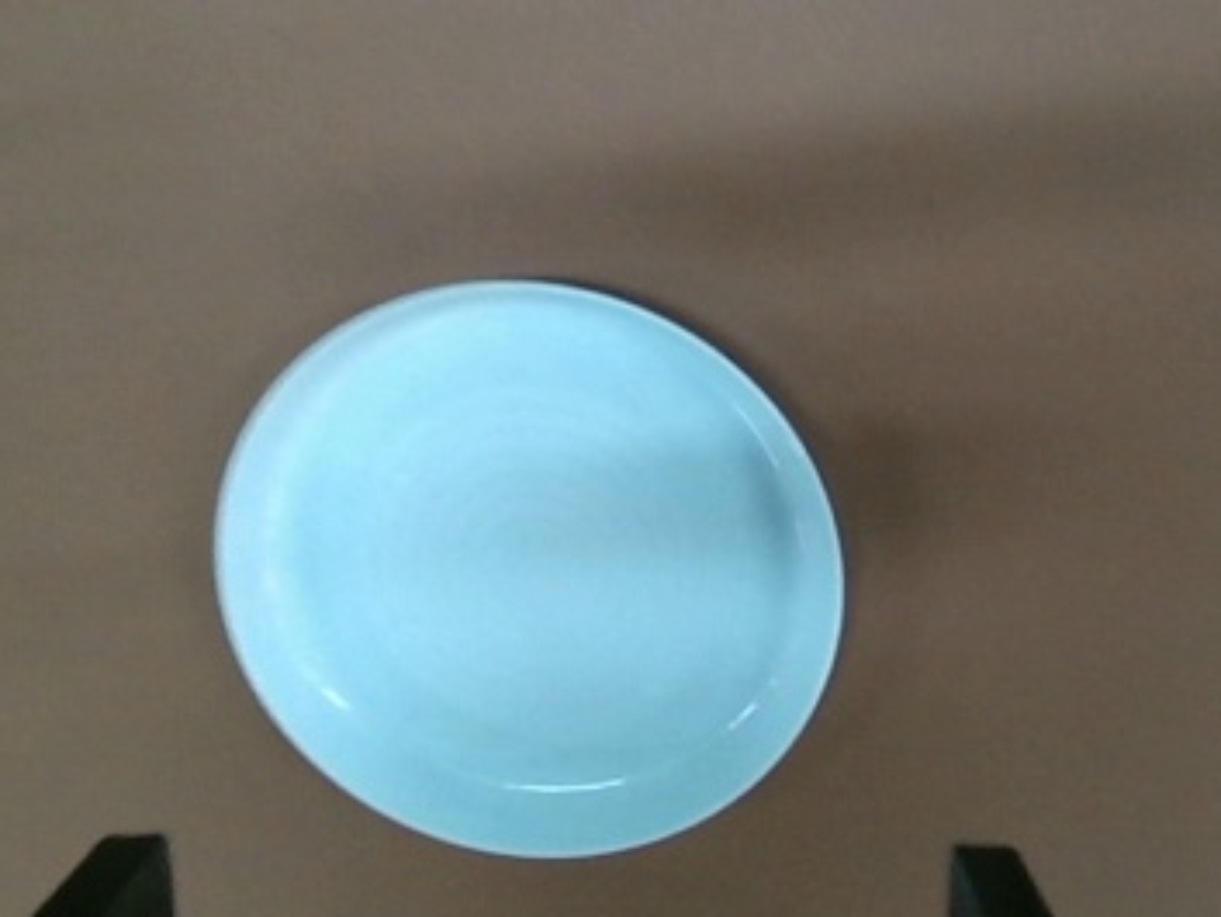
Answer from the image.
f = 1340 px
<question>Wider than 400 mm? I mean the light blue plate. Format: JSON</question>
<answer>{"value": false}</answer>
